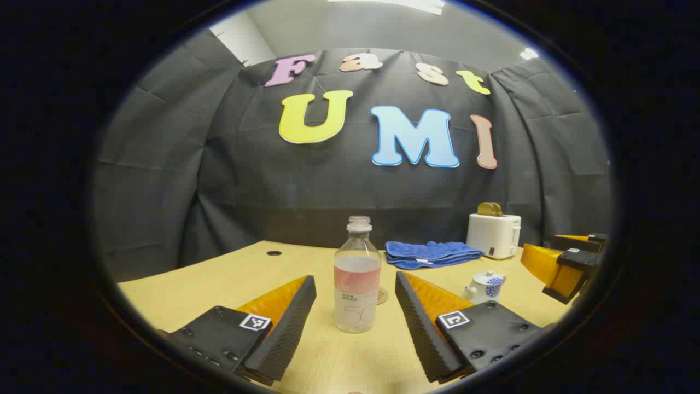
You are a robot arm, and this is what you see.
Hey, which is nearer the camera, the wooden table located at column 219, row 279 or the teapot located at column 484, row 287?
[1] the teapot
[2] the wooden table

1

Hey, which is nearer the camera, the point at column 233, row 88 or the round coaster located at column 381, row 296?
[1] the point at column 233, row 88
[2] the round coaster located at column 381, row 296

2

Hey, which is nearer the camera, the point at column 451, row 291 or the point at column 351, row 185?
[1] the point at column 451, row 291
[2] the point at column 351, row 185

1

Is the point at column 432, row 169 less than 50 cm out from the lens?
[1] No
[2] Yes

1

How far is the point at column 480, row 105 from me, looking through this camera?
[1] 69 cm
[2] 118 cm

1

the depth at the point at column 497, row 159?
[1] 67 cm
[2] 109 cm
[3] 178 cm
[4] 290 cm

1

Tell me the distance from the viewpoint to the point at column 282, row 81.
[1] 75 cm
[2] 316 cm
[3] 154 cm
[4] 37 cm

1

